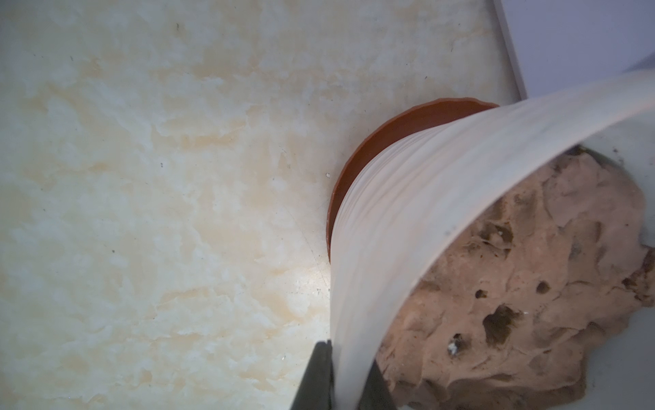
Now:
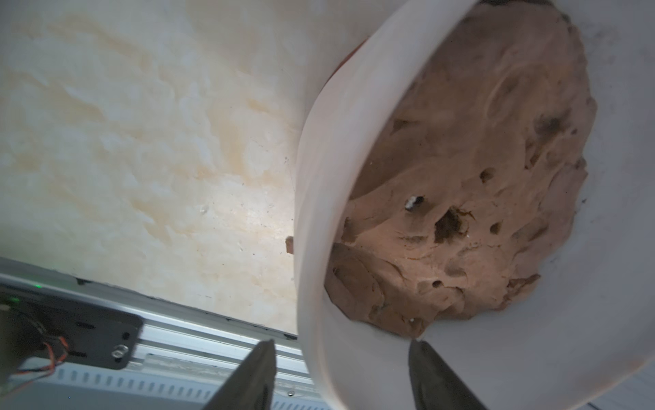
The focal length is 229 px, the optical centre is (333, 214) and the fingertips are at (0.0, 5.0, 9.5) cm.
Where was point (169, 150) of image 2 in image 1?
[243, 332]
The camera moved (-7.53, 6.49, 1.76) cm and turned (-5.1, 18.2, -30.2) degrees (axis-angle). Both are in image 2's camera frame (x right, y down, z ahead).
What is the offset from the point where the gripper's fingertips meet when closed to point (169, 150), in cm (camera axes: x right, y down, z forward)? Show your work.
Match in image 1: (243, 332)
Lens distortion: small, but non-square pixels can throw off triangulation
Estimated depth ≈ 19.1 cm
Right of the camera ≈ -13.8 cm
Down from the camera ≈ -5.0 cm
From the fingertips = (right, down, depth) - fingertips = (-13.8, -5.0, 19.1) - (0.0, 5.0, 9.5) = (-13.8, -10.0, 9.6) cm
Is that point where the fingertips would close? no
